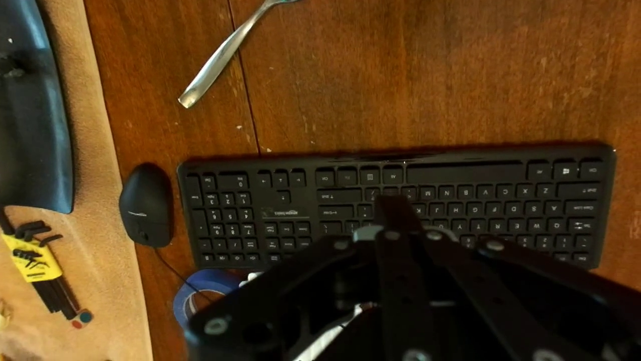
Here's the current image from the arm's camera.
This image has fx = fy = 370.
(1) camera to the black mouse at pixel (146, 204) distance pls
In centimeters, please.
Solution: Estimated at 42.0cm.
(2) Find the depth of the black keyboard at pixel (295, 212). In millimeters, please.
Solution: Looks like 413mm.
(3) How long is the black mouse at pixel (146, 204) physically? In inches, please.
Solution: My estimate is 4.0in.
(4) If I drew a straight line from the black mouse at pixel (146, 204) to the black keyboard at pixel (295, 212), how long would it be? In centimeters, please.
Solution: Close to 17.0cm.
